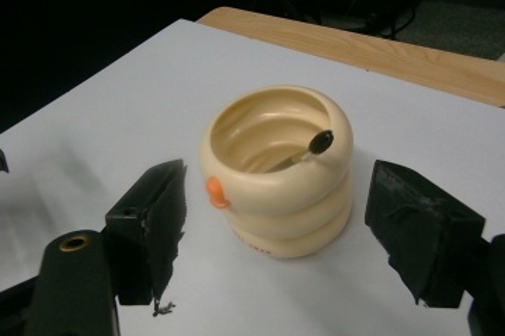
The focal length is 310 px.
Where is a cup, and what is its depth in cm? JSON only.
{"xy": [279, 174], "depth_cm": 17.1}
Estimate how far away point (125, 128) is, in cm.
40.6
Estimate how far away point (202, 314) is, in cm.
23.0
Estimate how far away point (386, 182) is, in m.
0.091
